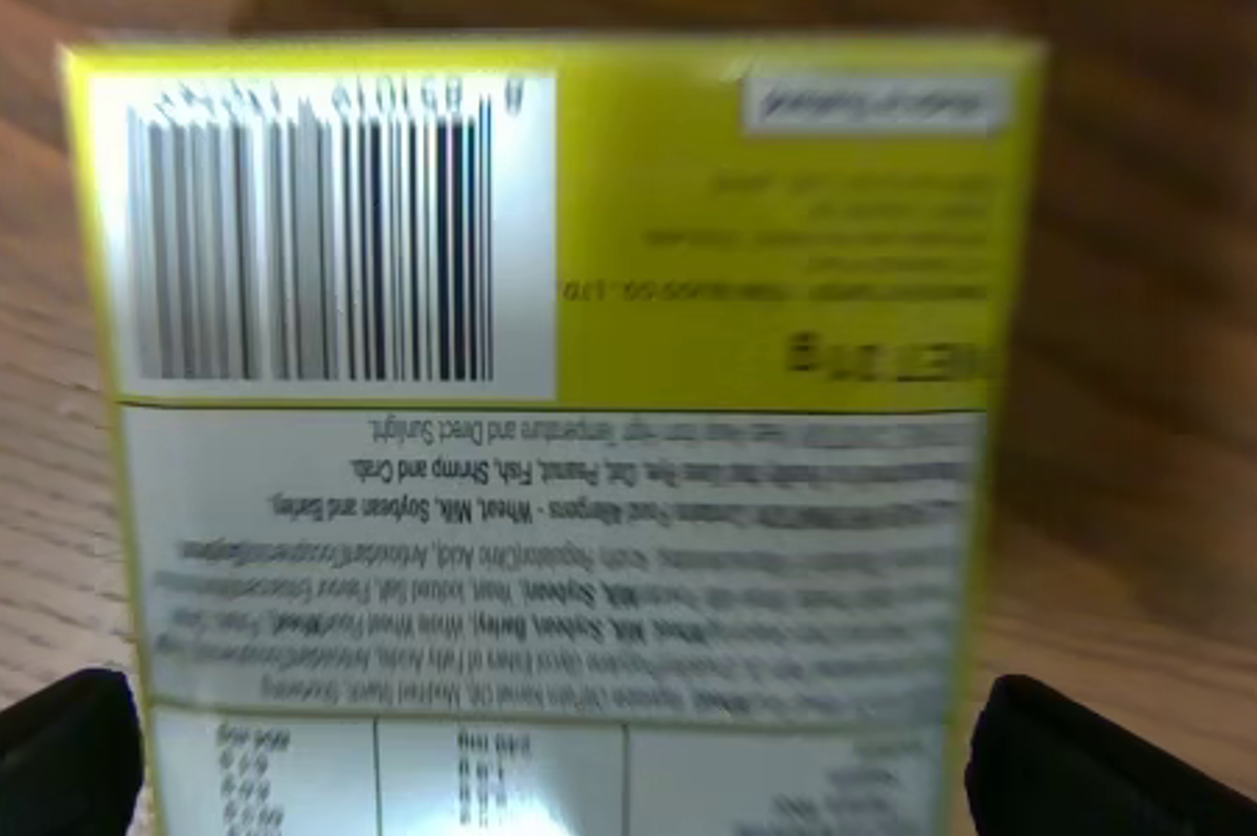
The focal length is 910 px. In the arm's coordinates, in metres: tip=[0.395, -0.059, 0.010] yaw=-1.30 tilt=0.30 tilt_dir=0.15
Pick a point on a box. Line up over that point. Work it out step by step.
Box: pixel (556, 291)
Where the gripper would land: (541, 723)
Gap right in the picture ≈ 0.000 m
Gap up in the picture ≈ 0.046 m
Picture right, in the arm's axes = (cos(yaw), sin(yaw)) = (cos(-1.30), sin(-1.30)) = (0.267, -0.964)
Picture up, in the arm's axes = (-sin(yaw), cos(yaw)) = (0.964, 0.267)
Move = gap right × picture right + gap up × picture up = 0.000 × (0.267, -0.964) + 0.046 × (0.964, 0.267) = (0.044, 0.012) m
Goal = tip + move = (0.395, -0.059) + (0.044, 0.012) = (0.439, -0.047) m
Distance to move = √(0.044² + 0.012²) = 0.046 m
Lined up already (within 0.02 m)? 0.046 ≥ 0.02, so no
